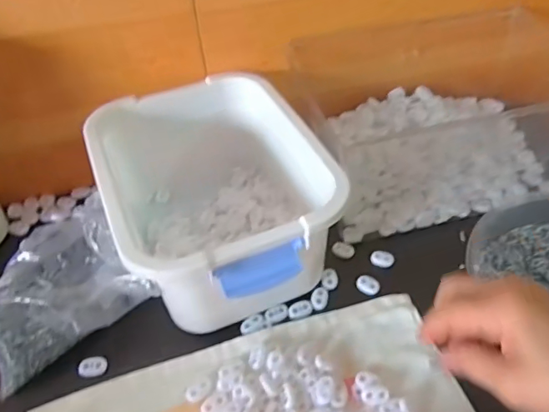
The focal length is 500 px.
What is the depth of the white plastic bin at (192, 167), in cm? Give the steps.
Endpoints: (187, 85), (262, 311)
True size ≈ 23.3 cm
Size in the image = √((262 − 187)² + (311 − 85)²) = 238 px
Depth = focal length × true size / size in the image = 500 × 23.3 / 238 = 48.9 cm
